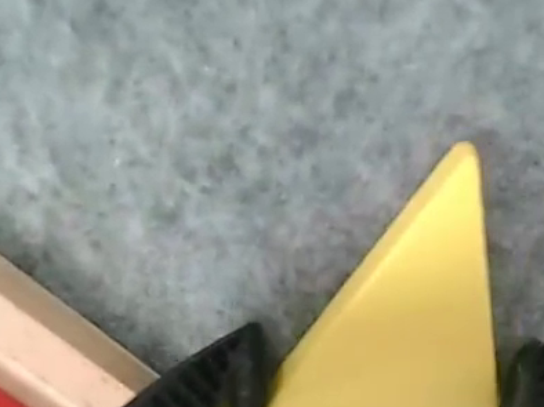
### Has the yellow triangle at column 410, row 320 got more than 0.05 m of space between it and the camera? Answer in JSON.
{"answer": true}

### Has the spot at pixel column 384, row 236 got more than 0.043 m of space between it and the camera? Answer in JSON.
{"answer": true}

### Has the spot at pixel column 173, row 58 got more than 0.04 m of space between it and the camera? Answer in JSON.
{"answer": true}

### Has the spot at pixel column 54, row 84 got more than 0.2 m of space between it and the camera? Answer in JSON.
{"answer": false}

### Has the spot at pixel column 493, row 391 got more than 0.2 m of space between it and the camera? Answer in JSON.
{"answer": false}

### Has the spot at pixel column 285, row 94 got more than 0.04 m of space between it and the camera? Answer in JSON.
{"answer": true}

